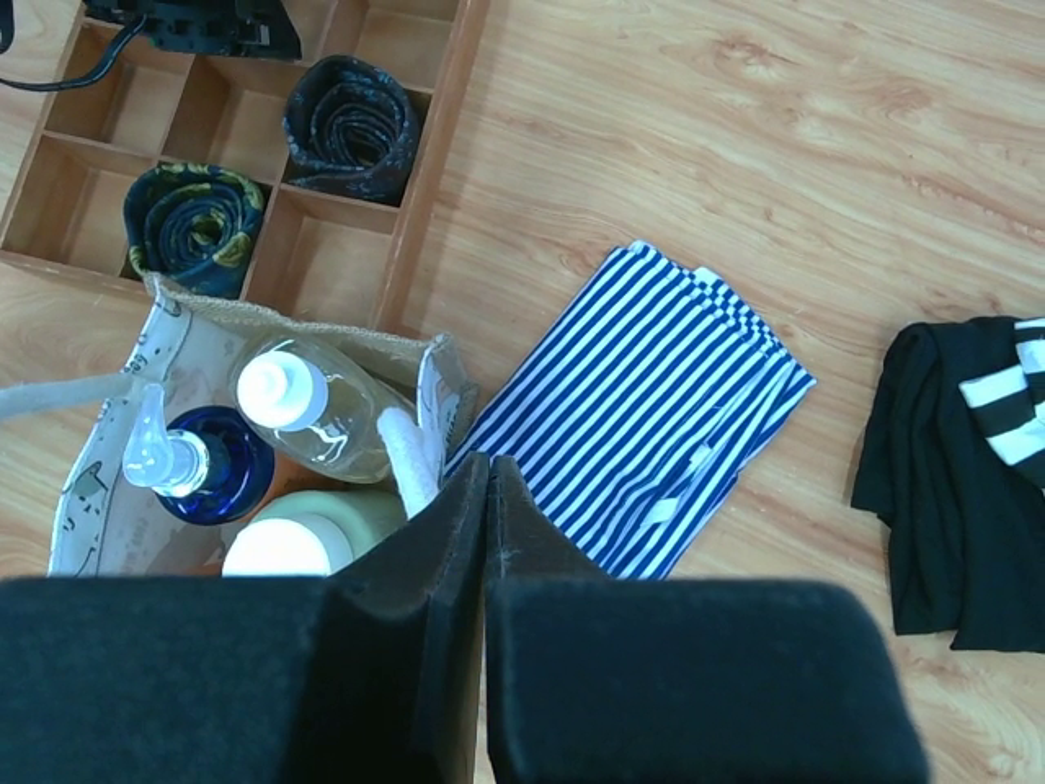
[request] Is the white cap located at (281,391)'s width under 2.1 centimeters? Yes or no?
[reply] no
[request] Now find how far the black-and-white cloth located at (1006,399) is from the blue-and-white striped cloth located at (658,384). [centimeters]
[reply] 19.9 centimeters
[request] Tell which is farther away: the white cap located at (281,391) or the blue-and-white striped cloth located at (658,384).
[reply] the blue-and-white striped cloth
